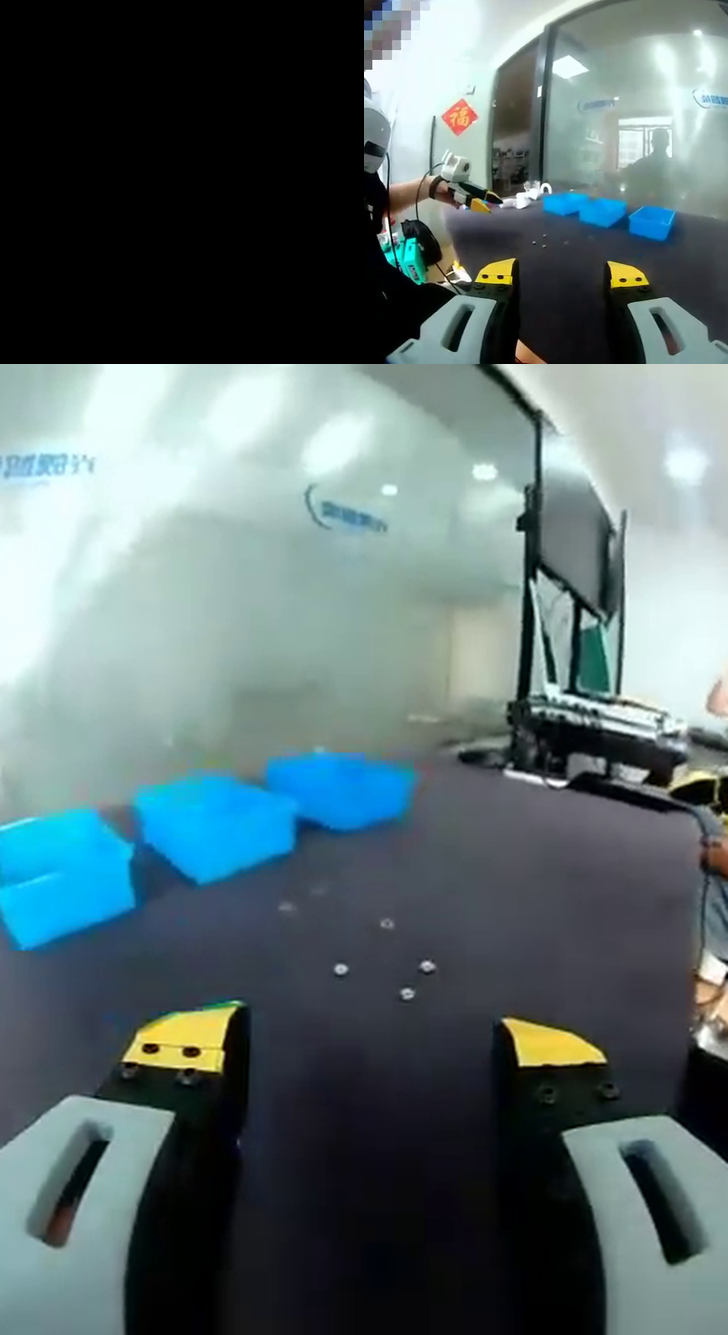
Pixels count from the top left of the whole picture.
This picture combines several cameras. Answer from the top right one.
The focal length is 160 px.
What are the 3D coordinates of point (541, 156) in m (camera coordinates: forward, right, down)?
(1.124, -0.031, -0.179)

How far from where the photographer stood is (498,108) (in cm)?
171.4

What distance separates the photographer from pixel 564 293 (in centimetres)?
19.5

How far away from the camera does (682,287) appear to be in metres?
0.140

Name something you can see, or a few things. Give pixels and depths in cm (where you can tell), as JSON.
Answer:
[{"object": "frosted glass wall", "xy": [670, 113]}, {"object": "red paper ornament", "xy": [459, 116], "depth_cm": 154.0}]

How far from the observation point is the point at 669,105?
0.483 m

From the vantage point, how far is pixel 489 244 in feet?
1.139

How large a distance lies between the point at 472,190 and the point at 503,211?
0.720 ft

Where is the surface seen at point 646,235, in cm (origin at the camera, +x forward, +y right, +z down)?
(34.3, 26.0, 14.1)

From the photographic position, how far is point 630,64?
0.568 metres

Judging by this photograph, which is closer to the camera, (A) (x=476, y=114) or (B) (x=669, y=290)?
(B) (x=669, y=290)

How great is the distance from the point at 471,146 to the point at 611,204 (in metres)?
1.650

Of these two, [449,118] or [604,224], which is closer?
[604,224]

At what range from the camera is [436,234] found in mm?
1486

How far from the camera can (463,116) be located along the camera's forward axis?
156.6cm

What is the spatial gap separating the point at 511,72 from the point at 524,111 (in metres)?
0.648

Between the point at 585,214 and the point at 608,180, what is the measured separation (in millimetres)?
361

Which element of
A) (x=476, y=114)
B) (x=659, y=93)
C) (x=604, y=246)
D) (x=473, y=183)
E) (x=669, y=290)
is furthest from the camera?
(x=476, y=114)
